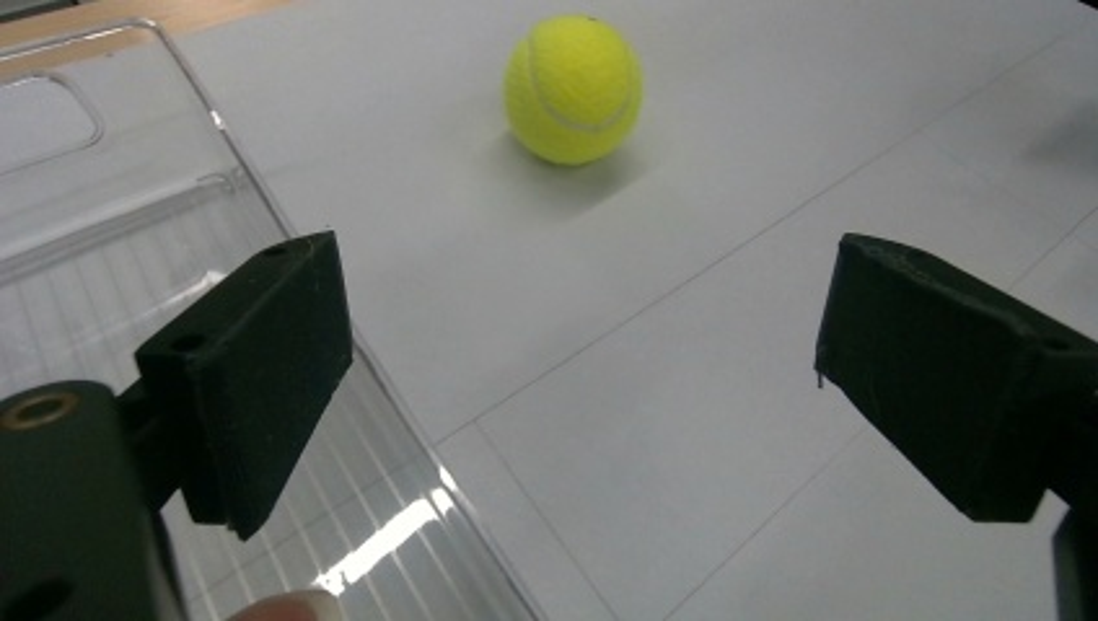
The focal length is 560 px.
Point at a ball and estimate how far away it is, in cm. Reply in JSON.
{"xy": [576, 86], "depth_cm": 23.9}
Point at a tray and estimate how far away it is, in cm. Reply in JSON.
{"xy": [89, 244], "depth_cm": 23.8}
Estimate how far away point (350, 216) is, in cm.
25.8
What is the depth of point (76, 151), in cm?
26.8
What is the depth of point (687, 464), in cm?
20.7
